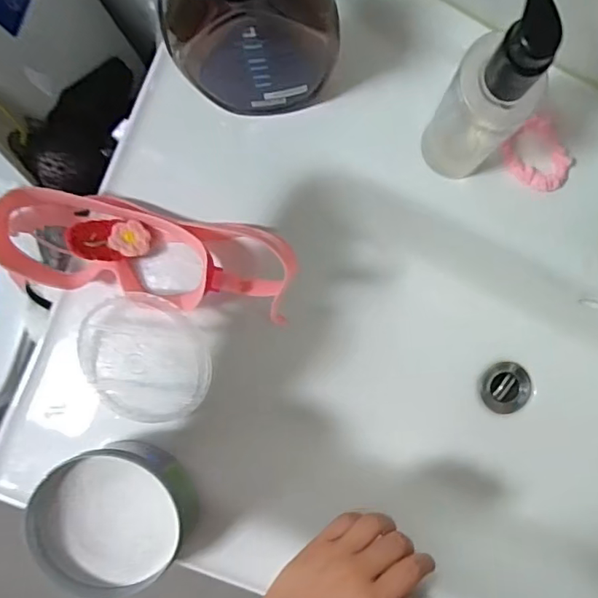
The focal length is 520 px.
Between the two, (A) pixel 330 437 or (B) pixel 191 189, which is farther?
(A) pixel 330 437

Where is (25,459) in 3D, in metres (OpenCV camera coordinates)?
(-0.212, 0.130, 0.440)

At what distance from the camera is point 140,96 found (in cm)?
43.3

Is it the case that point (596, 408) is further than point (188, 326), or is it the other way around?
point (596, 408)

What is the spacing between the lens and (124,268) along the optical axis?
0.421 m

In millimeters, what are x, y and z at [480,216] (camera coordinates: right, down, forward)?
(183, -81, 518)

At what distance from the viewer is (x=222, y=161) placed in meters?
0.476

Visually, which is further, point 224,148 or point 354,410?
point 354,410

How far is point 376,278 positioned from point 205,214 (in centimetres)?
18.4

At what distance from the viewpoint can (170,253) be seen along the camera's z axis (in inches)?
16.96

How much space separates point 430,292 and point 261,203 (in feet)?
0.662

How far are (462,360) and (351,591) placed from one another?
300 millimetres

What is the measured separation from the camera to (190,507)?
0.411 metres

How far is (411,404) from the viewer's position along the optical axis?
0.587 m

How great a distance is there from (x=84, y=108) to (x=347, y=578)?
0.669 meters

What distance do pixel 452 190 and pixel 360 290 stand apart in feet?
0.451

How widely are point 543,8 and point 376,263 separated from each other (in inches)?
12.90

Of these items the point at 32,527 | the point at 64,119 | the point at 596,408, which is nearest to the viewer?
the point at 32,527

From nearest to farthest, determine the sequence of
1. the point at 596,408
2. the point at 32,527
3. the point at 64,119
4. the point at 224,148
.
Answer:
the point at 32,527, the point at 224,148, the point at 596,408, the point at 64,119

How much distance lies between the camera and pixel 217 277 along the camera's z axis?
409 mm

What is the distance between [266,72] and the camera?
0.365 metres

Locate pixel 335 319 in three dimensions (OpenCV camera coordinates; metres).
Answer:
(0.041, 0.024, 0.566)

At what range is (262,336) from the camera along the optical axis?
536 mm
